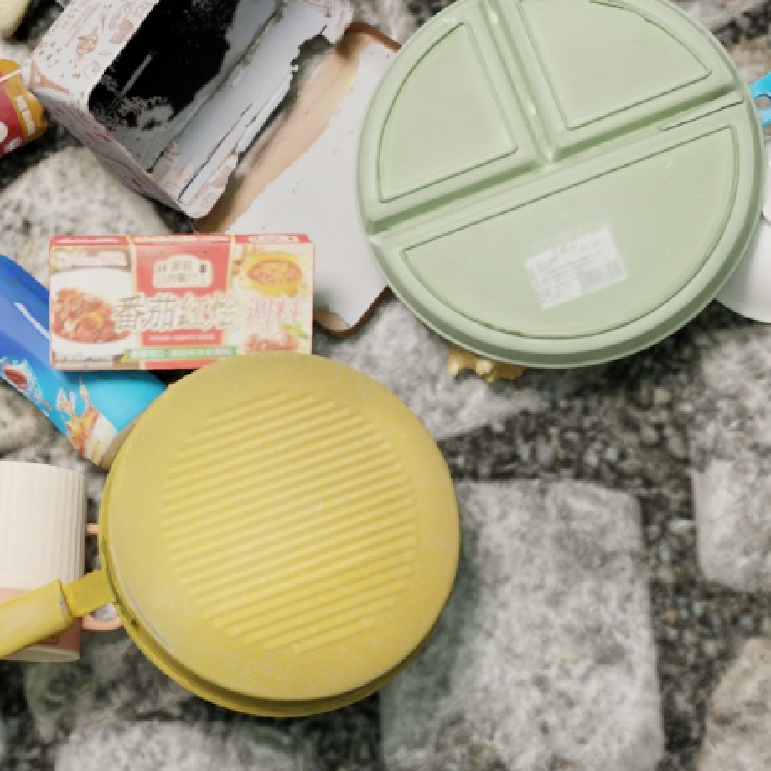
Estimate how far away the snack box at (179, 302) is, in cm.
89.1
